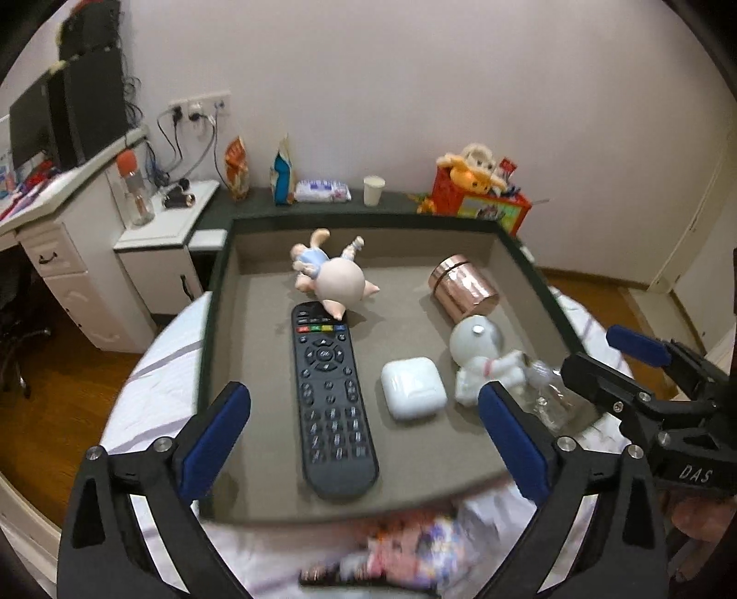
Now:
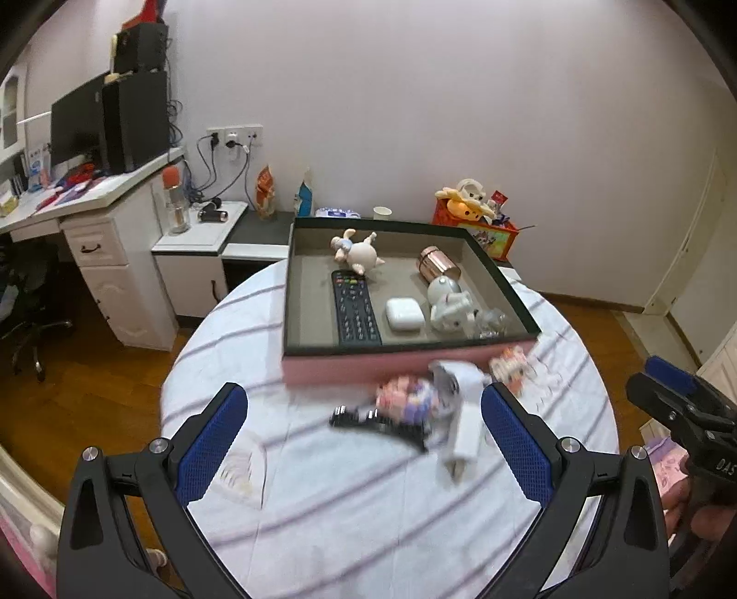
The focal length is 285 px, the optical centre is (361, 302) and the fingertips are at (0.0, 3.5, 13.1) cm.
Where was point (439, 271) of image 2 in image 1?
[469, 303]
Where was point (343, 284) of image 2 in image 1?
[310, 336]
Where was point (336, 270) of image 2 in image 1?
[302, 303]
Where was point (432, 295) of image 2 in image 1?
[460, 348]
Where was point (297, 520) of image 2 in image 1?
out of view
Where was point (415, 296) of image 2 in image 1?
[429, 344]
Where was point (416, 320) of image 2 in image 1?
[433, 402]
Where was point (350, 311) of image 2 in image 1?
[321, 397]
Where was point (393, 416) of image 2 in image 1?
[393, 583]
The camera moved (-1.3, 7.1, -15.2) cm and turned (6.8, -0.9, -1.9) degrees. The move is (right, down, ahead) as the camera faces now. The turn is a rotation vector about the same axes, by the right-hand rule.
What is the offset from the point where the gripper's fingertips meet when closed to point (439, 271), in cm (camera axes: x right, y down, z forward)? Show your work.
In image 1: (469, 303)
Lens distortion: small
With the camera's turn undone = (469, 303) rotated by (-6.8, 0.9, 1.9) degrees = (474, 341)
Shift in y = 341 − 271 = 70 px
Pixels from centre = 341 − 302 = 39 px
Depth = (focal length × move down − pixels from centre × move ahead) / shift = (285 × 7.1 − 39 × (-15.2)) / 70 = (2023.5 − (-592.8)) / 70 = 2616.3 / 70 = 37.4 cm
Right of the camera ≈ 10.4 cm
Down from the camera ≈ -4.2 cm
From the fingertips = (right, down, depth) − fingertips = (10.4, -4.2, 37.4) − (0.0, 3.5, 13.1) = (10.4, -7.7, 24.3) cm
Is that point where the fingertips would close? no
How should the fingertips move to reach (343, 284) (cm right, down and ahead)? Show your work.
In image 1: (310, 336)
Lens distortion: small
With the camera's turn undone = (310, 336) rotated by (-6.8, 0.9, 1.9) degrees = (312, 369)
Shift in y = 369 − 284 = 85 px
Pixels from centre = 369 − 302 = 67 px
Depth = (focal length × move down − pixels from centre × move ahead) / shift = (285 × 7.1 − 67 × (-15.2)) / 85 = (2023.5 − (-1018.4)) / 85 = 3041.9 / 85 = 35.8 cm
Right of the camera = (x − centre x) × depth / focal length = (343 − 361) × 35.8 / 285 = -2.3 cm
Down from the camera = (y − centre y) × depth / focal length = (284 − 302) × 35.8 / 285 = -2.3 cm
From the fingertips = (right, down, depth) − fingertips = (-2.3, -2.3, 35.8) − (0.0, 3.5, 13.1) = (-2.3, -5.8, 22.7) cm
Is that point where the fingertips would close? no
